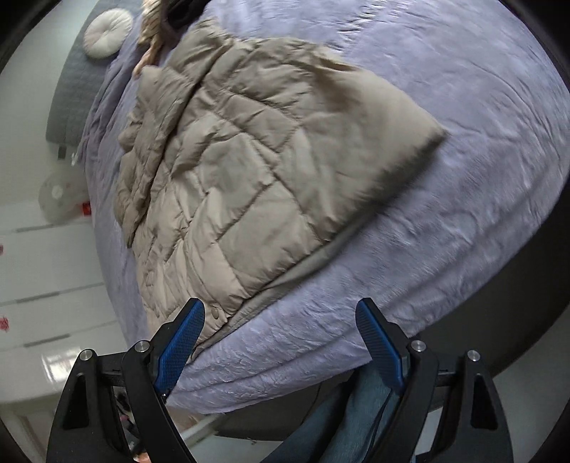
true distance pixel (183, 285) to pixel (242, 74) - 28 centimeters
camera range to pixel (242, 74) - 21 centimeters
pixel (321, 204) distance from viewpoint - 15 centimeters
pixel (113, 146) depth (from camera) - 66 centimeters
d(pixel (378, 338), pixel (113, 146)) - 104 centimeters
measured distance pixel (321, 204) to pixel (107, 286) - 110 centimeters
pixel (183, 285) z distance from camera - 26 centimeters
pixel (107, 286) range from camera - 80 centimeters
